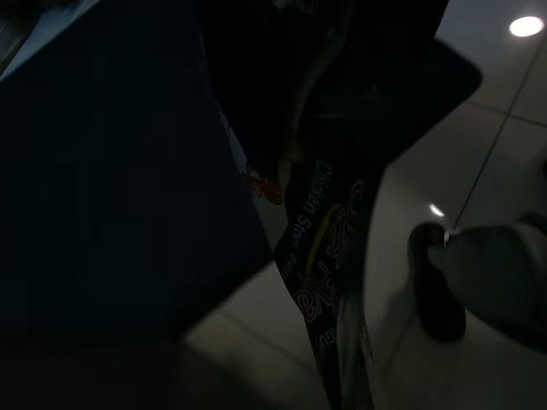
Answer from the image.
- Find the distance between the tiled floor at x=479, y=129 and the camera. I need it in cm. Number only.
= 57.8
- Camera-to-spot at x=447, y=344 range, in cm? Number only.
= 52.7
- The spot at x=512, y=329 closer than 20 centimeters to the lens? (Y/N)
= N
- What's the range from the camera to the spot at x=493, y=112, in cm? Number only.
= 57.7
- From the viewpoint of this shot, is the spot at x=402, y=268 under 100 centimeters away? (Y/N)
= Y
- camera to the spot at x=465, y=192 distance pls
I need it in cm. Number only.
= 56.5
